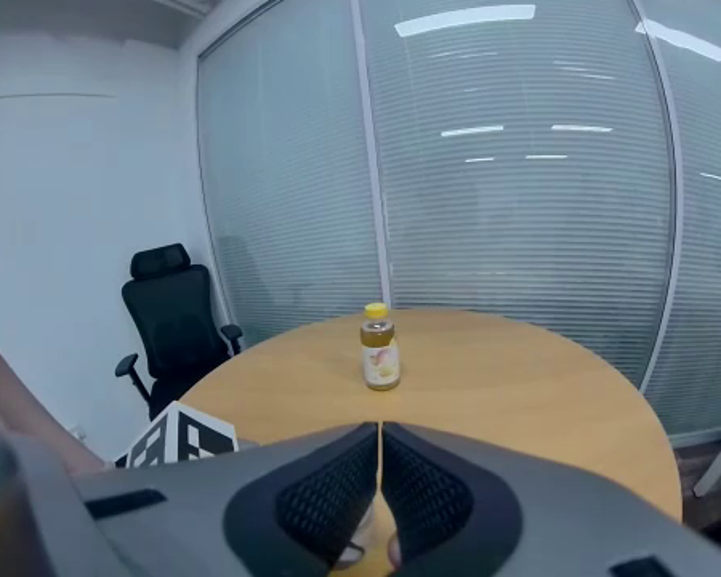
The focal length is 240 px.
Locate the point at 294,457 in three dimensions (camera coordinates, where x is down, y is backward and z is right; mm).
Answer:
(57, -71, -23)

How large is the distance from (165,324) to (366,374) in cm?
133.0

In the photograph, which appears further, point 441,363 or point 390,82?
point 390,82

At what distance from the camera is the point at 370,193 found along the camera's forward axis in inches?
34.80

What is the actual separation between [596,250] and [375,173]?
819 millimetres

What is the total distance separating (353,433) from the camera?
9.1 cm

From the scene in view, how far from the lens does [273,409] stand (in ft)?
1.431

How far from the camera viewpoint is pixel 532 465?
0.055 metres

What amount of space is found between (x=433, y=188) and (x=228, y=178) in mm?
1059

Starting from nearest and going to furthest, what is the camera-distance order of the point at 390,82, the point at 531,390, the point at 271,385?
the point at 531,390 → the point at 271,385 → the point at 390,82

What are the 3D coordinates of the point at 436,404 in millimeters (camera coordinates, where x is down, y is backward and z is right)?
(210, -396, 136)

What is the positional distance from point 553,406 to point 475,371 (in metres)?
0.178

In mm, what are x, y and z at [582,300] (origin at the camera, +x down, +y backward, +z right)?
(32, -648, 765)

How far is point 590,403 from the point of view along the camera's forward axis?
299mm

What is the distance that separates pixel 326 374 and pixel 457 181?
72.2 centimetres

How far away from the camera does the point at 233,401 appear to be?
0.466 metres

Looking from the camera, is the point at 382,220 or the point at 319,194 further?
the point at 319,194

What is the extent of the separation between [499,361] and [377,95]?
0.962 meters

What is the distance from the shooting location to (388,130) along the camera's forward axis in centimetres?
79.5

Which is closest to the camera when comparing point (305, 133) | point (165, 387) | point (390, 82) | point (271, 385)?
point (271, 385)

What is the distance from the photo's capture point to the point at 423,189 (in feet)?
2.634

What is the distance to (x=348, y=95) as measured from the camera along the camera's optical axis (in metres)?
0.809

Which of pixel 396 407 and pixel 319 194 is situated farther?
pixel 319 194
